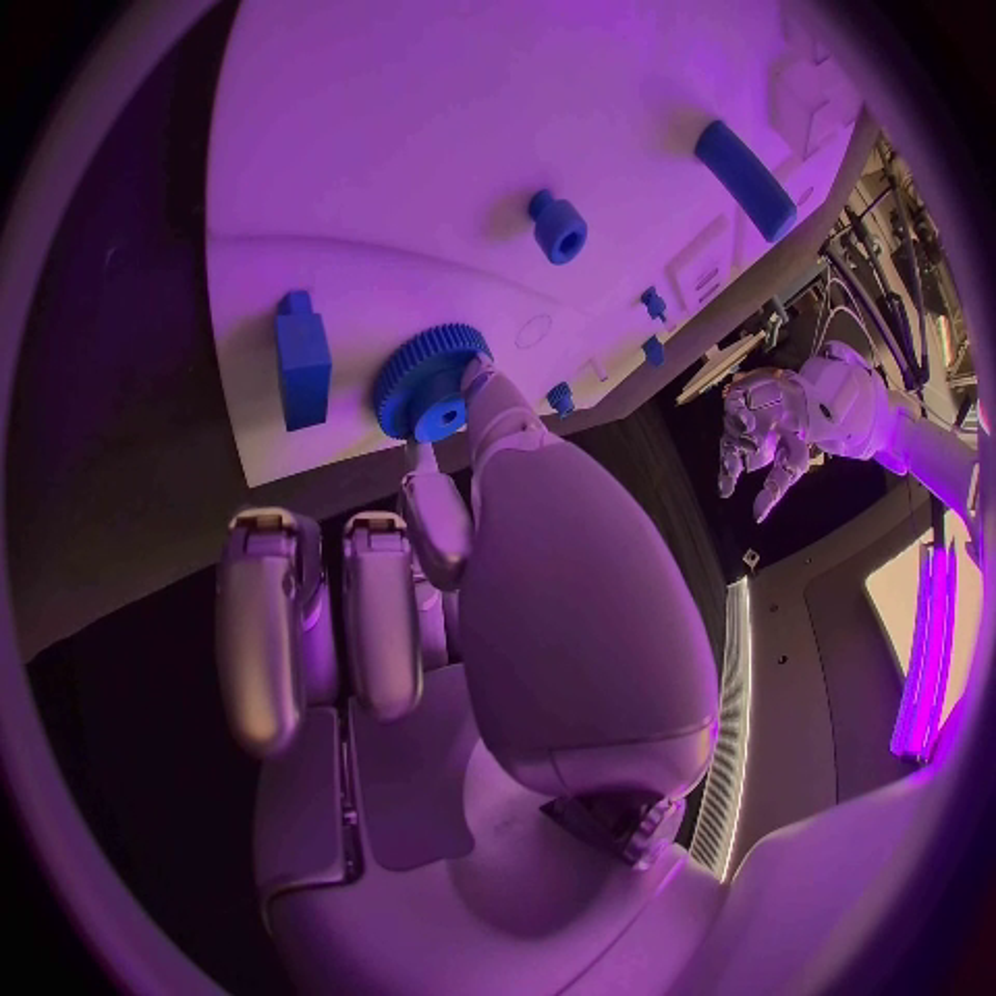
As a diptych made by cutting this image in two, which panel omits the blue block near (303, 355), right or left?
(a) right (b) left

a

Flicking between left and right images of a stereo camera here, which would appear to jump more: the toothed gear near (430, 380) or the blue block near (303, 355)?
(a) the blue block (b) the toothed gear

a

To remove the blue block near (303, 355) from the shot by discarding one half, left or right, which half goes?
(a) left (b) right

a

